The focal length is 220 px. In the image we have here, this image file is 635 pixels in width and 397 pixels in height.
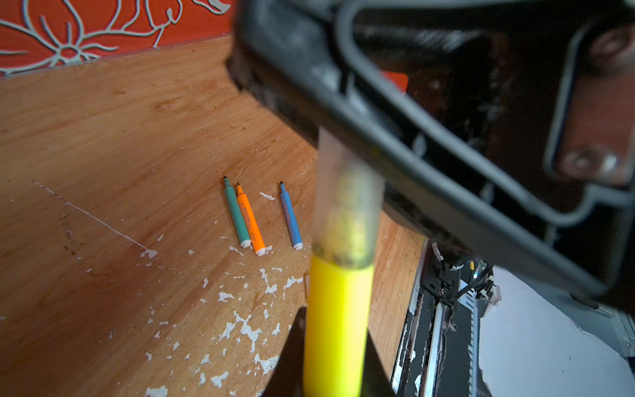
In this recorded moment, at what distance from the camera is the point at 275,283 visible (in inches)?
12.42

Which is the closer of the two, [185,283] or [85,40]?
[185,283]

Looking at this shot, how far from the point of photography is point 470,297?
1.383 feet

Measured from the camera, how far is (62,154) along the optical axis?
1.020ft

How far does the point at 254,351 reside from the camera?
265 millimetres

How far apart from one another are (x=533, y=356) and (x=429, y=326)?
0.22 meters

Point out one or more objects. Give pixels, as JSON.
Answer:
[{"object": "yellow pen", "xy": [338, 327]}, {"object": "clear pen cap", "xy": [346, 206]}]

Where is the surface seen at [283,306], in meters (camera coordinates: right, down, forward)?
(-0.053, 0.146, 0.303)

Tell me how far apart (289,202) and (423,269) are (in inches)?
10.86

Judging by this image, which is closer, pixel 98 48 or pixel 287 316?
pixel 287 316

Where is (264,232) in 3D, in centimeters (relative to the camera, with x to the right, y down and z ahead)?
(-9.2, 6.1, 35.2)

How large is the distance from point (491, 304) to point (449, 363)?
163 millimetres

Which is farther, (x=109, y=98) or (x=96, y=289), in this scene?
(x=109, y=98)

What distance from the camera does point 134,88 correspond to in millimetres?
419

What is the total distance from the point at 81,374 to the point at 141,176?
0.23 meters

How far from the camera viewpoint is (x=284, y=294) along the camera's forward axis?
1.021 feet

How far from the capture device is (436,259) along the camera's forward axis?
434 mm

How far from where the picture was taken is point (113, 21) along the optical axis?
441 millimetres
